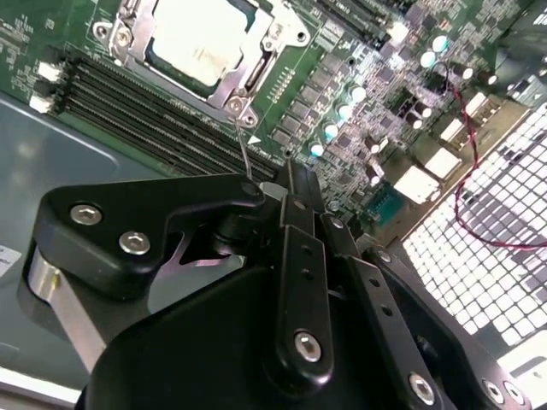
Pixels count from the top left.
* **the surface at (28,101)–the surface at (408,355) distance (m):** 0.24
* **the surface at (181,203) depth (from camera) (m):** 0.09
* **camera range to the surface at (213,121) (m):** 0.21
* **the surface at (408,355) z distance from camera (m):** 0.07
